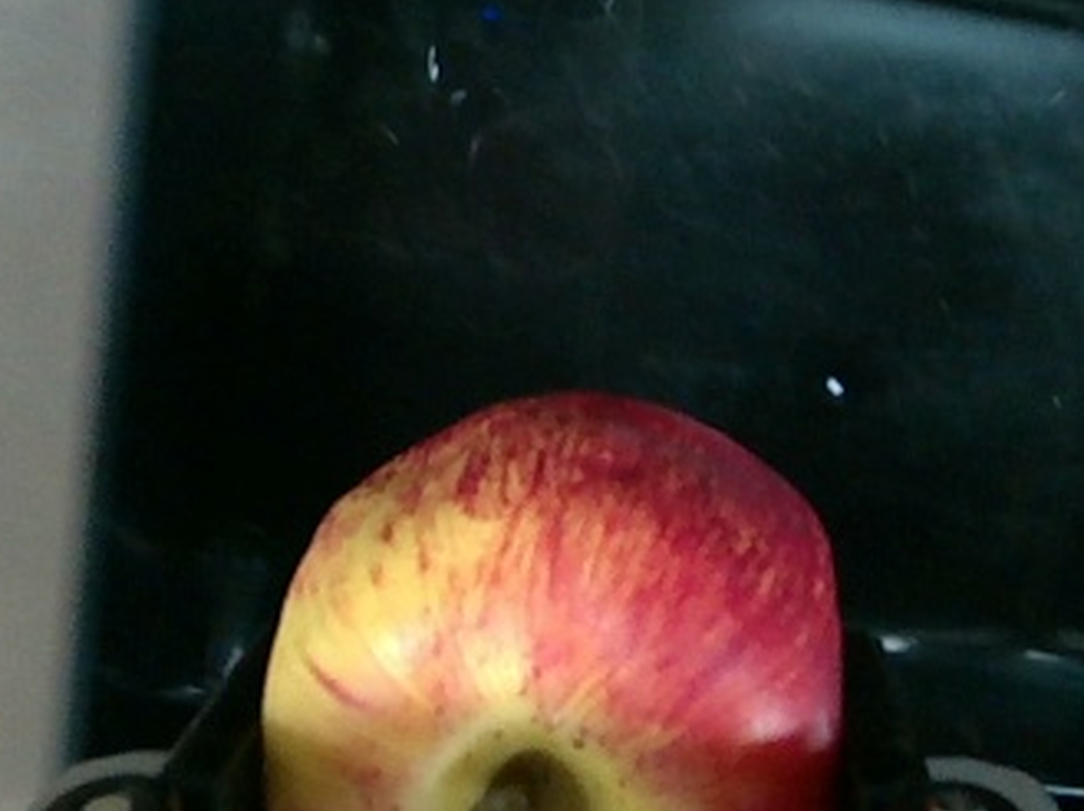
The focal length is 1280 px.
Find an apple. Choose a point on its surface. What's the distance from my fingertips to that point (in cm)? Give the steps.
Where the fingertips would meet: at (566, 728), depth ≈ 16.4 cm
Apple: at (551, 693), depth ≈ 12.3 cm
Ahead = object depth - fingertip depth = 12.3 - 16.4 = -4.1 cm
Right of the fingertips ≈ 0.1 cm
Down from the fingertips ≈ -1.9 cm
Distance = √(ahead² + right² + down²) = √((-4.1)² + 0.1² + (-1.9)²) = 4.5 cm
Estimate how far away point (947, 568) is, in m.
0.35
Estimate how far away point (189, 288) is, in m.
0.27
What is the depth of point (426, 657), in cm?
12.4
